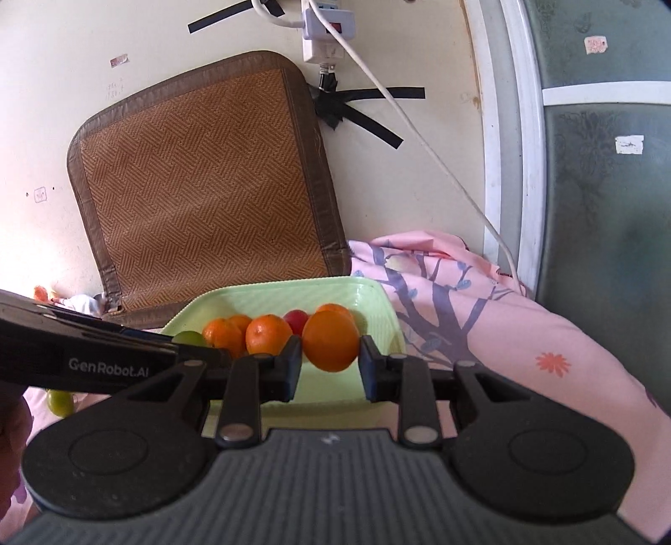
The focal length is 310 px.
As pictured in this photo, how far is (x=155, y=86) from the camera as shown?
32.9 cm

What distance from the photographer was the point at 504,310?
0.270 m

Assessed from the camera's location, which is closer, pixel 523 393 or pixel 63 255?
pixel 523 393

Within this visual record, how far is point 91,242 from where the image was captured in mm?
382

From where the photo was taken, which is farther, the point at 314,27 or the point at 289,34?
the point at 289,34

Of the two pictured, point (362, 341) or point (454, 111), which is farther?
point (454, 111)

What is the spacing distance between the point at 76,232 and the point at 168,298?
0.210 m

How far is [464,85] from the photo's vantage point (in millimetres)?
392

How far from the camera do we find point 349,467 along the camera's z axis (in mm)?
46

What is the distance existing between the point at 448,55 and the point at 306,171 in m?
0.295

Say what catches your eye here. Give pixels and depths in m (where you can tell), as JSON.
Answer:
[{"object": "white cable", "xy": [420, 138]}, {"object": "green fruit", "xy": [190, 338]}, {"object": "orange", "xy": [331, 341], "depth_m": 0.126}, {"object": "glass door", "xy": [608, 189]}]

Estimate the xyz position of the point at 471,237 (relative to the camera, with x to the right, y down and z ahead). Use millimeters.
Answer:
(234, -51, 471)

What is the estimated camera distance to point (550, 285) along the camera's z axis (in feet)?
1.186

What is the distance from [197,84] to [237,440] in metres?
0.421

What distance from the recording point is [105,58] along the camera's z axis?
30.1cm

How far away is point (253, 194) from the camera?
15.12 inches

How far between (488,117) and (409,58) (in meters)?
0.149

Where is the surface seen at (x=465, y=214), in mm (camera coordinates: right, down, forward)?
(218, -86, 458)
